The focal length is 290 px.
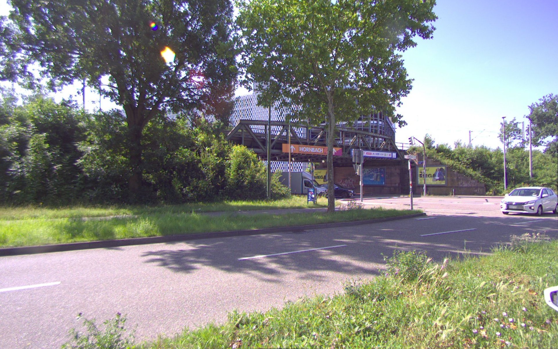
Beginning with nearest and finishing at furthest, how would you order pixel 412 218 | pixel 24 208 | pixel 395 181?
pixel 412 218 < pixel 24 208 < pixel 395 181

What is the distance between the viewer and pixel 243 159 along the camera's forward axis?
2752 cm

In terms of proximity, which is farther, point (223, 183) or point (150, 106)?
point (223, 183)

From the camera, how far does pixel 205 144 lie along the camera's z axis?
81.6 feet

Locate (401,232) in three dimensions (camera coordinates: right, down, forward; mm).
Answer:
(3770, 1685, 8946)

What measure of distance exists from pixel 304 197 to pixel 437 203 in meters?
10.3

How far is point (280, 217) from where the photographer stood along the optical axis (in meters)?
11.8

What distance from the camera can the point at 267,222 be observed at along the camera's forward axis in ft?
33.9

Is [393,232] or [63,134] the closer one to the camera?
[393,232]

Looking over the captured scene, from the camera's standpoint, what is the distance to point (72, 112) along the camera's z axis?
2168cm

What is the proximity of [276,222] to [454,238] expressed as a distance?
5.53m

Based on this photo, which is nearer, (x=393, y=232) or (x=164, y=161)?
(x=393, y=232)

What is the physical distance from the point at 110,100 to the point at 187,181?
285 inches

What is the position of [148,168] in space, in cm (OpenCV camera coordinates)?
(-920, -55, 1991)

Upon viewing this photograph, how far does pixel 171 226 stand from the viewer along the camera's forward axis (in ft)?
28.9

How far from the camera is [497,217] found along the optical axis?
498 inches

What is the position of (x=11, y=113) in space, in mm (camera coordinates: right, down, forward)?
(-18907, -4265, 20085)

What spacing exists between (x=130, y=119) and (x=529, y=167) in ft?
183

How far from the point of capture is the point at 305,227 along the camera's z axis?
411 inches

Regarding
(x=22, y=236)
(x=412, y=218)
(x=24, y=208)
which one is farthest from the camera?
(x=24, y=208)

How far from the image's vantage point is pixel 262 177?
2387 centimetres

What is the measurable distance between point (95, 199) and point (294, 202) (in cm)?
1237

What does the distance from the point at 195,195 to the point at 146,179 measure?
333 cm
